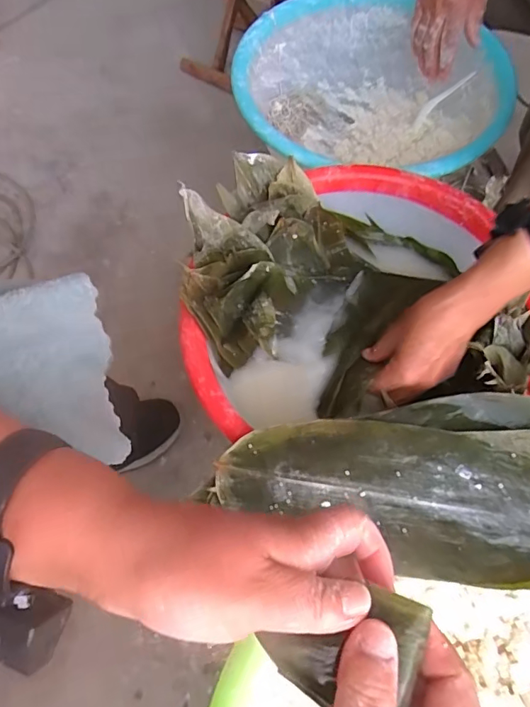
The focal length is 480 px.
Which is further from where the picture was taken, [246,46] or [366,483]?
[246,46]

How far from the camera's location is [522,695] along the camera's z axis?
1.318 ft

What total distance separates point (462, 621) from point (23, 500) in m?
0.388

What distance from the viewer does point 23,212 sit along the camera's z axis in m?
1.023

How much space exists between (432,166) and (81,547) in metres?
0.533

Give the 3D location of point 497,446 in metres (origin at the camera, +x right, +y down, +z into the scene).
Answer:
(0.194, 0.078, 0.408)

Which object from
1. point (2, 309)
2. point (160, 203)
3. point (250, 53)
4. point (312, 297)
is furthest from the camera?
point (160, 203)

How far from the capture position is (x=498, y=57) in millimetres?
608

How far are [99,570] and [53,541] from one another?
2.3 centimetres

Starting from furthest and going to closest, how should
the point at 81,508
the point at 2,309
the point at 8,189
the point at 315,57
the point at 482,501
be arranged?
the point at 8,189 > the point at 315,57 > the point at 482,501 > the point at 2,309 > the point at 81,508

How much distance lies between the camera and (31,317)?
12.89 inches

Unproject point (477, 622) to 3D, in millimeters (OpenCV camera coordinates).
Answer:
(183, 231, 424)

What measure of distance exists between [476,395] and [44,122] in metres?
1.223

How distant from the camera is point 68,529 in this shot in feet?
0.678

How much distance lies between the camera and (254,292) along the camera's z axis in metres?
0.529

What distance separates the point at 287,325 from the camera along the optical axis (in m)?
0.542

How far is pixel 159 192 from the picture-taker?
96.7 cm

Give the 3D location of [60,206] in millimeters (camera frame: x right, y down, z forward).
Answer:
(-427, -308, 1004)

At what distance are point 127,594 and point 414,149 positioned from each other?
0.635 meters

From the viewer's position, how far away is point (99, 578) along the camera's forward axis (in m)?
0.206

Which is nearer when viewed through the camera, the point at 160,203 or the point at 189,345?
the point at 189,345

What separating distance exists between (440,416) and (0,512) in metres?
0.341

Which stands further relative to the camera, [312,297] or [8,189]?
[8,189]
